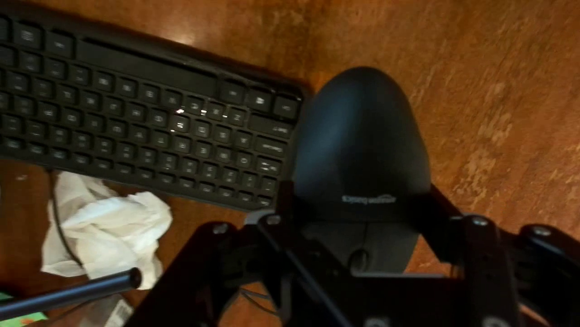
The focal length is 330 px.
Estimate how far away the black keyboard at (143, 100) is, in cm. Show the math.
Real size ≈ 13.5 cm
Edges: (125, 183), (157, 39)
Apparent size = √((157 − 125)² + (183 − 39)²) = 148 px
Distance from the camera = focal length × real size / apparent size = 330 × 13.5 / 148 = 30.1 cm
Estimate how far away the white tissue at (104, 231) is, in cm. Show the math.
Real size ≈ 11.1 cm
Edges: (49, 221), (157, 242)
Apparent size = √((157 − 49)² + (242 − 221)²) = 110 px
Distance from the camera = focal length × real size / apparent size = 330 × 11.1 / 110 = 33.3 cm
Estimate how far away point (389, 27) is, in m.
0.285
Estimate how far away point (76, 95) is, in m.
0.281
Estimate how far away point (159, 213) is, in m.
0.336
